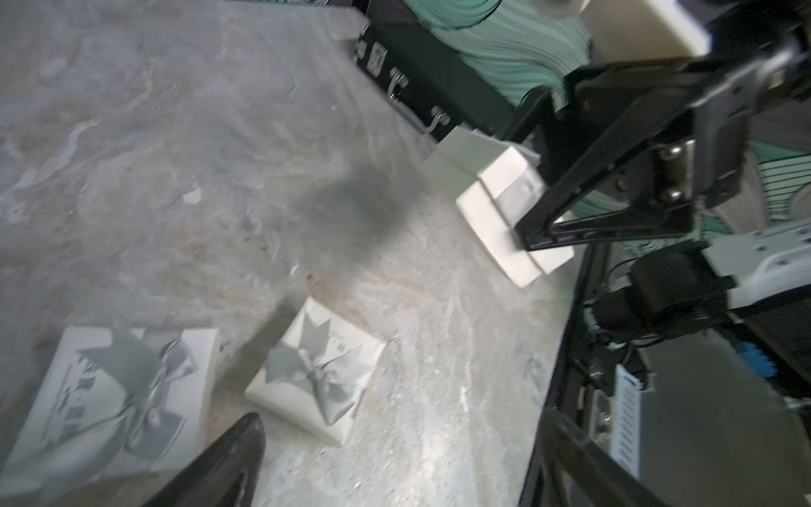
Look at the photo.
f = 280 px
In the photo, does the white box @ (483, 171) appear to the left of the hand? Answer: no
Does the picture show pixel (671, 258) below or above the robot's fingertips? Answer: above
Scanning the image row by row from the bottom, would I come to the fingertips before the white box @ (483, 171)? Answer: yes
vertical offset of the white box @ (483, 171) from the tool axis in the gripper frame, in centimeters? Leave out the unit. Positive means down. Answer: -6.0
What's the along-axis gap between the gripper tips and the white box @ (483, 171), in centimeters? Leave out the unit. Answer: 8.3
